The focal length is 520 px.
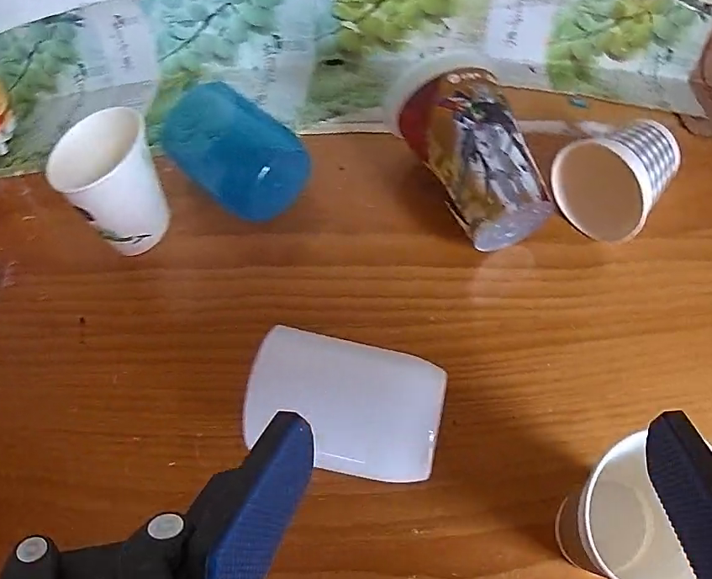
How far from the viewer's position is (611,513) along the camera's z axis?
234 mm

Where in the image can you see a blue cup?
[239,154]

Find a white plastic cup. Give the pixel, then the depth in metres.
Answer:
(348, 406), 0.231 metres

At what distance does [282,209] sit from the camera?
0.35 metres

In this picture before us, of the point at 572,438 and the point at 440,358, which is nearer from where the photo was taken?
the point at 572,438

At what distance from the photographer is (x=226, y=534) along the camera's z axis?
0.254 feet

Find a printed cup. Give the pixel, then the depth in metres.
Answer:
(478,162), 0.289 metres

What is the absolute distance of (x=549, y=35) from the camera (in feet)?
1.31

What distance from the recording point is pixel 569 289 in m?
0.31

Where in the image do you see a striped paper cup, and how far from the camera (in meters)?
(613, 179), 0.290 meters

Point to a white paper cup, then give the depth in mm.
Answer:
[113, 179], 281 mm

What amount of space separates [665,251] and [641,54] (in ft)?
0.71

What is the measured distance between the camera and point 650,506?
23.1cm

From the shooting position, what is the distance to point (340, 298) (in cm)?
32.0

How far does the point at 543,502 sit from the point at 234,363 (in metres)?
0.19

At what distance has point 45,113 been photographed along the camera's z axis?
1.486 feet

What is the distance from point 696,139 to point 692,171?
0.157ft

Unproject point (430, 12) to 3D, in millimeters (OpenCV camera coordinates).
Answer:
(53, -235, 392)

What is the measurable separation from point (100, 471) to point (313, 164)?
258 mm

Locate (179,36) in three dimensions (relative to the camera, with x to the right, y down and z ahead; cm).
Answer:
(-17.3, -22.5, 41.6)

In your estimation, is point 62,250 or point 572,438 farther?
point 62,250

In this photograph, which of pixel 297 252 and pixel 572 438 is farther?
pixel 297 252
